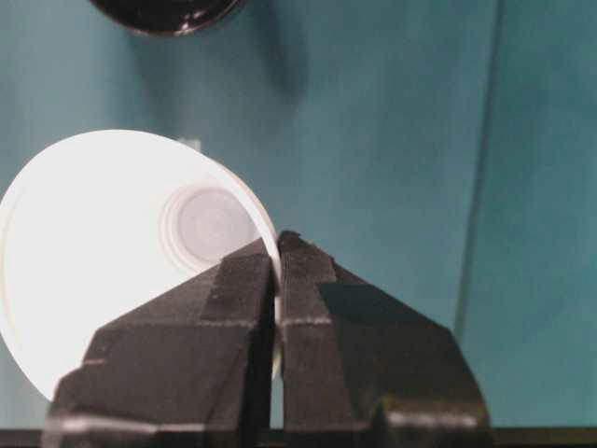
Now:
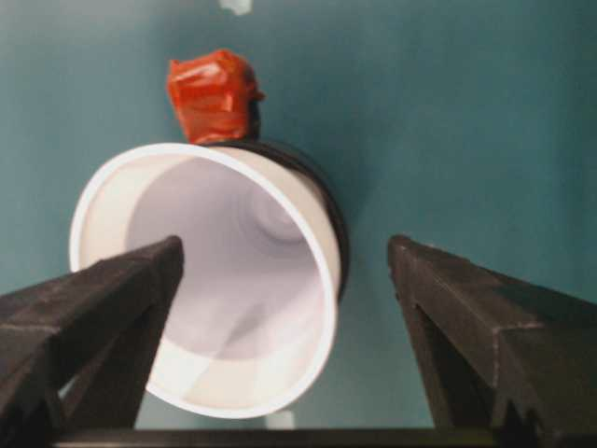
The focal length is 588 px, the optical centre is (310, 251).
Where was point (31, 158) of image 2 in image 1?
out of view
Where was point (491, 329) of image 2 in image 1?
on the gripper
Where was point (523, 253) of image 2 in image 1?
[410, 23]
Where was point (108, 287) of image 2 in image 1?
on the gripper
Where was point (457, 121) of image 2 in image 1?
out of view
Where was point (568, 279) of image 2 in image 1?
[444, 52]
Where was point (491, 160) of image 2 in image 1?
out of view
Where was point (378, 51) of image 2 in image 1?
out of view
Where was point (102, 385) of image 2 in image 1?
on the gripper
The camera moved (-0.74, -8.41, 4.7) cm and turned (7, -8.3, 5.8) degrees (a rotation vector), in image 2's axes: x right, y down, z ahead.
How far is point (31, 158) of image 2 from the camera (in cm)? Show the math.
Same point in image 1: out of view, so can't triangulate
Depth by eye ≈ 24.3 cm
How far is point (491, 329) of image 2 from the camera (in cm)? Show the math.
Same point in image 1: it moves with the camera, so can't triangulate
Depth by eye ≈ 7.0 cm
